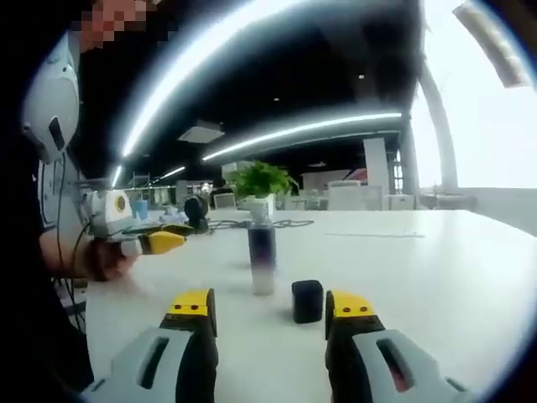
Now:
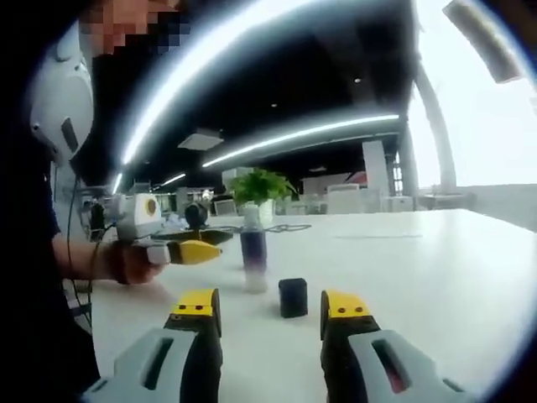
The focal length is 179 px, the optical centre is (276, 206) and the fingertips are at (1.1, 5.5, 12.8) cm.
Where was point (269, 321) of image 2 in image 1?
[277, 323]
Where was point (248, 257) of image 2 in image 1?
[256, 256]
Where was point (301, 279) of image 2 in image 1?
[314, 281]
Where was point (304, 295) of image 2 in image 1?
[320, 298]
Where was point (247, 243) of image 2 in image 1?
[255, 240]
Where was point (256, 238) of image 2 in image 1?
[265, 236]
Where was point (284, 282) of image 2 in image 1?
[297, 284]
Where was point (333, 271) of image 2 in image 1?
[336, 270]
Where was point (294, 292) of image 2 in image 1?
[309, 296]
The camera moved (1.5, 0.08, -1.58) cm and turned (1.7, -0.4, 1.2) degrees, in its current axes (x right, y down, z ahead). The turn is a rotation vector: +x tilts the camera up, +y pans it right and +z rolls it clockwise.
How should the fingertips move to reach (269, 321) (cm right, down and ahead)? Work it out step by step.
Match in image 1: (277, 323)
Lens distortion: too large to triangulate
Depth ≈ 15.7 cm
Right of the camera ≈ -0.7 cm
Down from the camera ≈ 11.8 cm
From the fingertips = (right, down, depth) - fingertips = (-0.7, 11.8, 15.7) - (1.1, 5.5, 12.8) = (-1.8, 6.3, 2.9) cm
If I closed now, would that point be between the fingertips? no
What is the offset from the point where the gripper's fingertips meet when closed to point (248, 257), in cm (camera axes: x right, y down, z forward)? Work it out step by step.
Match in image 1: (256, 256)
Lens distortion: too large to triangulate
Depth ≈ 21.9 cm
Right of the camera ≈ -3.6 cm
Down from the camera ≈ 6.5 cm
From the fingertips = (right, down, depth) - fingertips = (-3.6, 6.5, 21.9) - (1.1, 5.5, 12.8) = (-4.7, 1.0, 9.1) cm
If I closed now, would that point be between the fingertips? no
